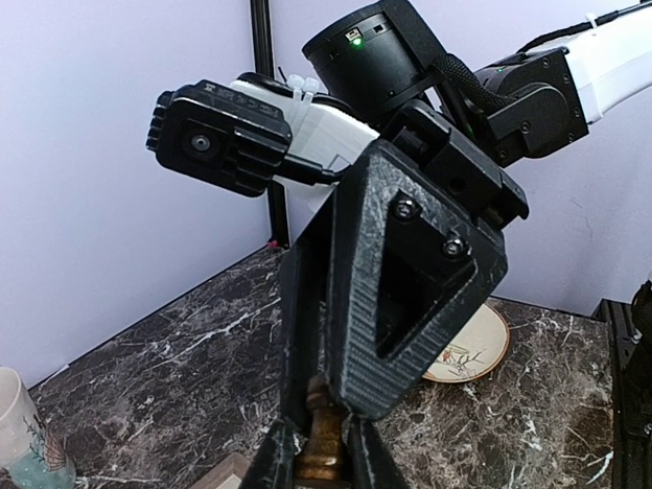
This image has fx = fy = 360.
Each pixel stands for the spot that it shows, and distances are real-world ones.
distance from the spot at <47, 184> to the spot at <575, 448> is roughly 75.6 centimeters
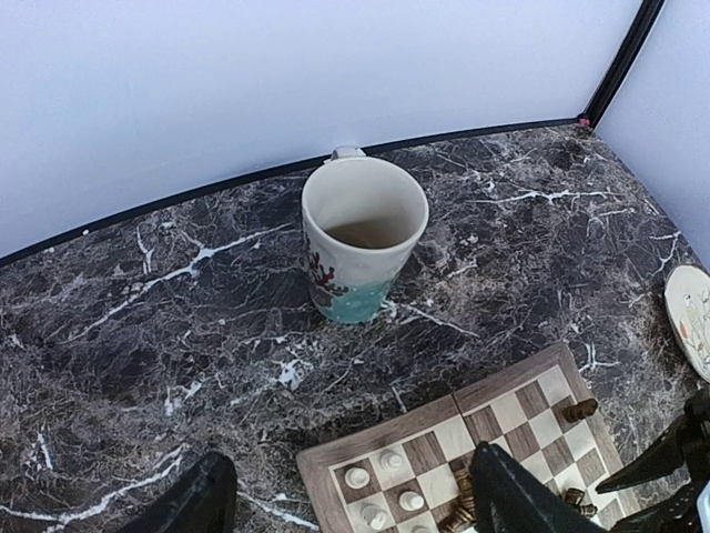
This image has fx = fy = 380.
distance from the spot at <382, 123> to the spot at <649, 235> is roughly 47.4 centimeters
